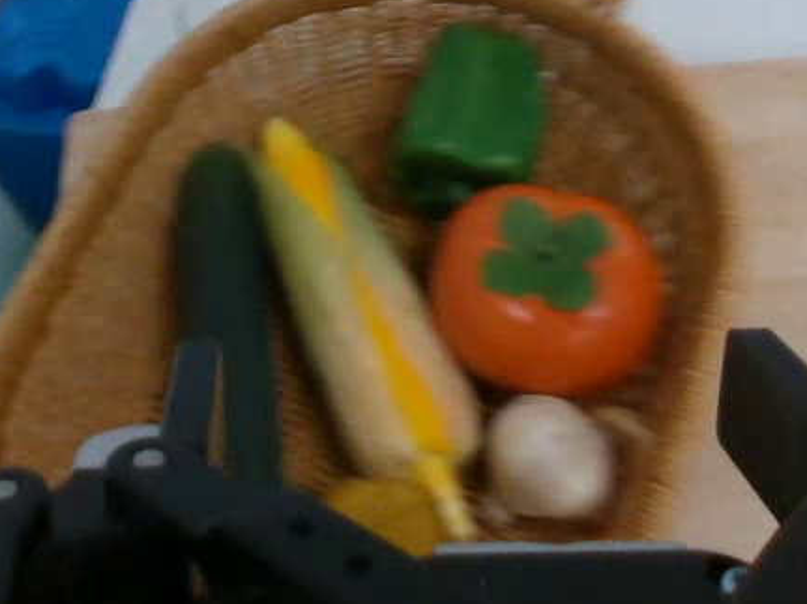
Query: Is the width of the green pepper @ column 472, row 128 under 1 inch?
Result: No
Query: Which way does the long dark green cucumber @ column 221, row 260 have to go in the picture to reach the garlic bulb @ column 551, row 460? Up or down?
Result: down
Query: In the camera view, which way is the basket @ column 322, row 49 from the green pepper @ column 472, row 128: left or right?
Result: left
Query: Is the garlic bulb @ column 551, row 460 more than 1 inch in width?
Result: Yes
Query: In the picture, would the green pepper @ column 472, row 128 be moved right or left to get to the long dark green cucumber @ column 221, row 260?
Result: left
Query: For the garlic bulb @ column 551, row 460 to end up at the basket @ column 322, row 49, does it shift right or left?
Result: left
